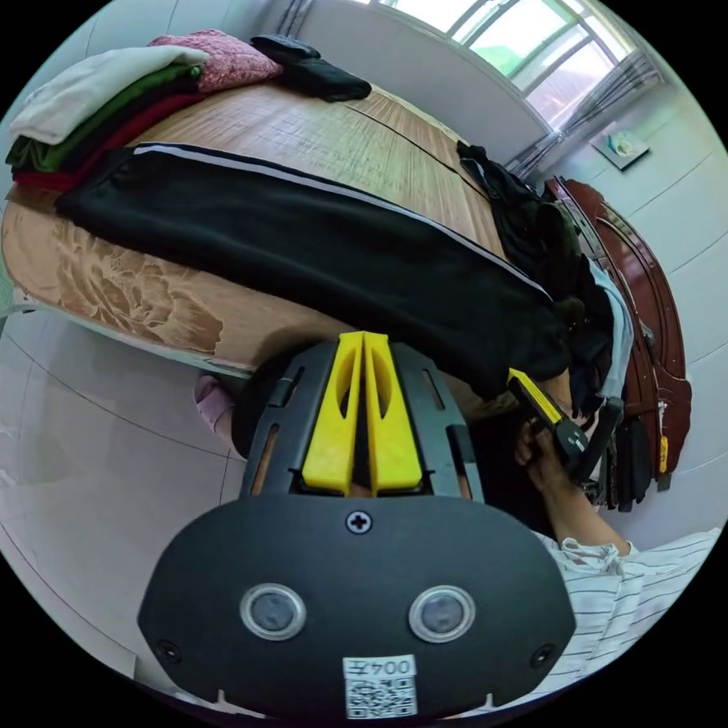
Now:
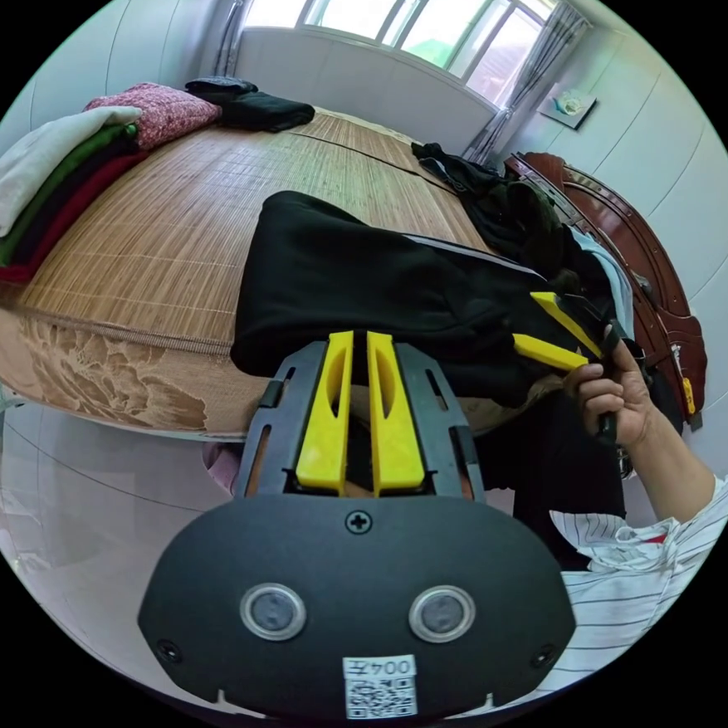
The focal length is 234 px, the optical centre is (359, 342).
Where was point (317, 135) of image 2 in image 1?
[369, 113]
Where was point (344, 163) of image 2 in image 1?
[389, 146]
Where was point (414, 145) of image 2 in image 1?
[460, 144]
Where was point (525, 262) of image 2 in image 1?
[537, 279]
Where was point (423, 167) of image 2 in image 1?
[463, 166]
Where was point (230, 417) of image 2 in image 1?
[242, 345]
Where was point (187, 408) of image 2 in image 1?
[204, 327]
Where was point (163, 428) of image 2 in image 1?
[173, 346]
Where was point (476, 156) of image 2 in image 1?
[519, 169]
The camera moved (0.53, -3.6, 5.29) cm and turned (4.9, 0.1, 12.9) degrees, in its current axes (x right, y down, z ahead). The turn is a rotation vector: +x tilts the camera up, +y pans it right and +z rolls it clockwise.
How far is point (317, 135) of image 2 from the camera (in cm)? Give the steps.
Match in image 1: (369, 113)
Lens distortion: too large to triangulate
Depth by eye: about 84.8 cm
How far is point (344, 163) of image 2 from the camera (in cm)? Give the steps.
Match in image 1: (389, 146)
Lens distortion: too large to triangulate
Depth by eye: about 74.3 cm
